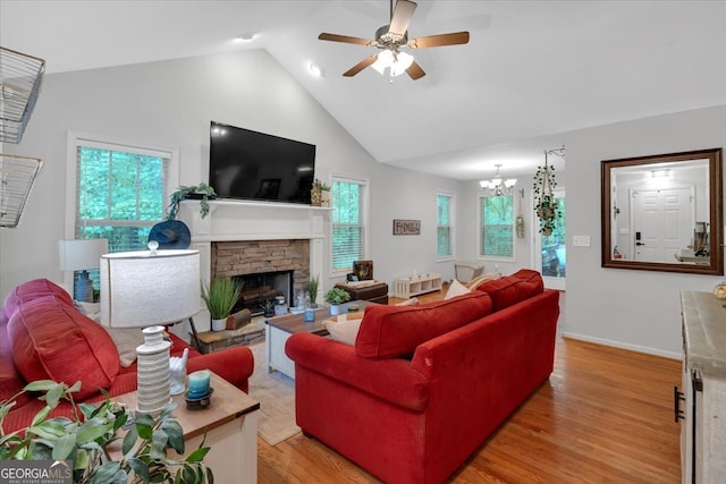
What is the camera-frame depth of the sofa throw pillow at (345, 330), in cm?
194.9
